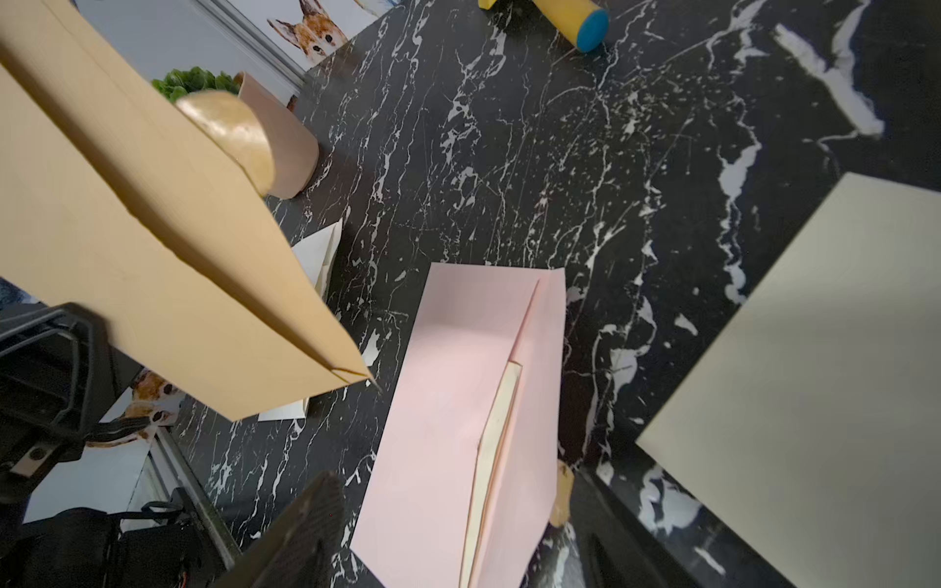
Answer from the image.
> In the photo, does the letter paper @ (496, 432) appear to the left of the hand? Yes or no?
no
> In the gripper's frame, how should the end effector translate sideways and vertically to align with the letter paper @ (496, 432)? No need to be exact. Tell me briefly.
Move 0.02 m to the right and 0.07 m down.
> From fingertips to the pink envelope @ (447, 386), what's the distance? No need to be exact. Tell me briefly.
Distance is 0.14 m.
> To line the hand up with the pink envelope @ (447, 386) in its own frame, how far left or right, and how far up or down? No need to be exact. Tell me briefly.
It's 0.01 m to the left and 0.07 m down.
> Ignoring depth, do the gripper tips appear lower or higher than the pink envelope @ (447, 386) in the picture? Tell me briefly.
In the picture, the gripper tips appear lower than the pink envelope @ (447, 386).
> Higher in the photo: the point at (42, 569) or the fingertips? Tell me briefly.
In the photo, the fingertips appear higher than the point at (42, 569).
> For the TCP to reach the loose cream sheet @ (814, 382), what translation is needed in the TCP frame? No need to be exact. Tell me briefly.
0.14 m to the right, 0.00 m up and 0.04 m forward.
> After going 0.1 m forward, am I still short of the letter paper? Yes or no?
no
